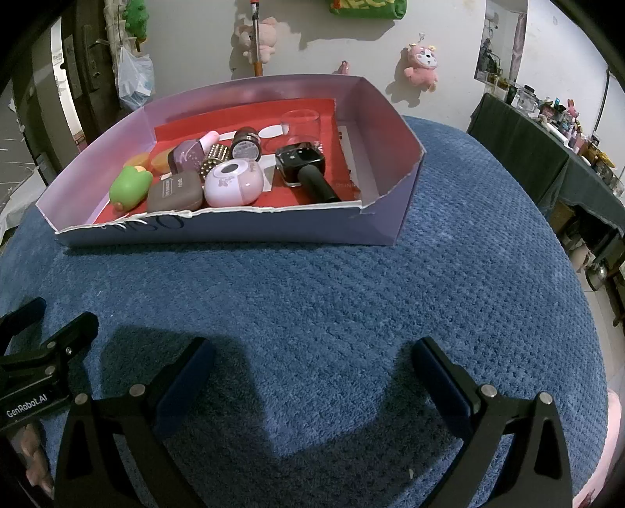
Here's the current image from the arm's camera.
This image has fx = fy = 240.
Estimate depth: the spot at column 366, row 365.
4.2 inches.
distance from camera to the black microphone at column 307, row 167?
6.5 inches.
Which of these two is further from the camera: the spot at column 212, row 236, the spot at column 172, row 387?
The spot at column 212, row 236.
